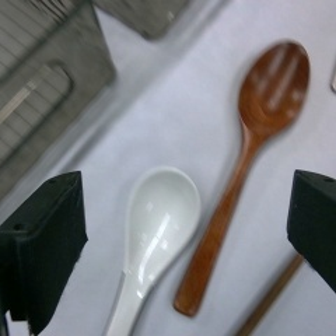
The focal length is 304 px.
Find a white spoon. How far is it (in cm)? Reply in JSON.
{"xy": [157, 231], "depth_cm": 18.0}
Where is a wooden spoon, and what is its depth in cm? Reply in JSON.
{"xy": [256, 140], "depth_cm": 19.0}
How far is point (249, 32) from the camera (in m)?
0.220
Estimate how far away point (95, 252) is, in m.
0.190
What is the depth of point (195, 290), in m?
0.178
